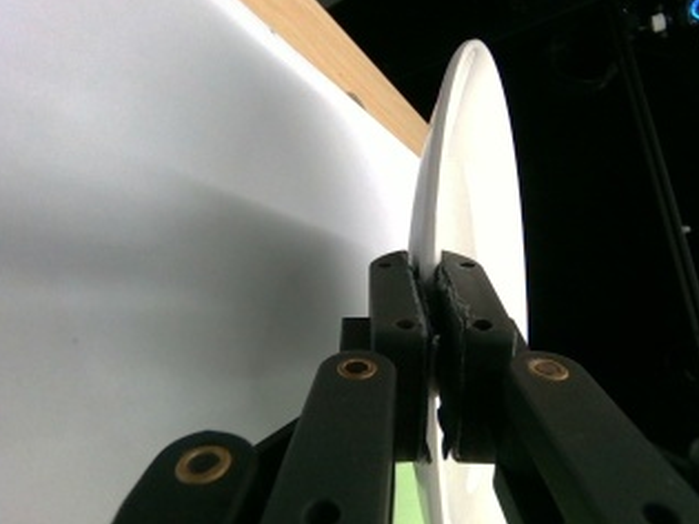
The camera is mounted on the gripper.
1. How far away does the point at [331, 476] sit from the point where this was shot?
Its depth is about 5.2 centimeters.
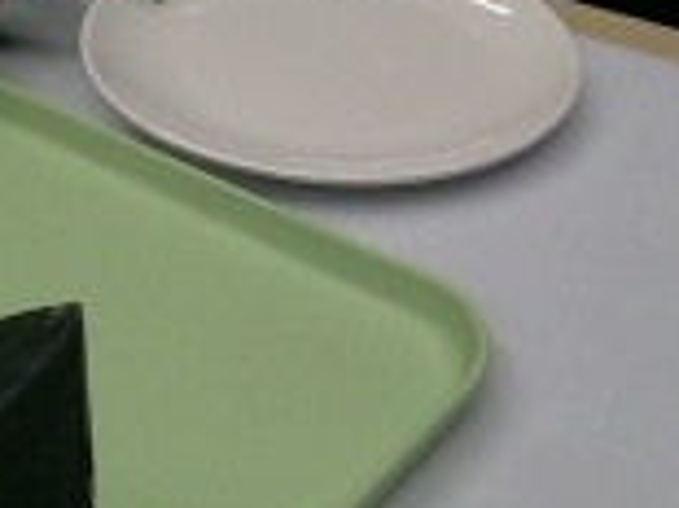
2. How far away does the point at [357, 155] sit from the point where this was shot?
Its depth is about 35.9 centimeters.
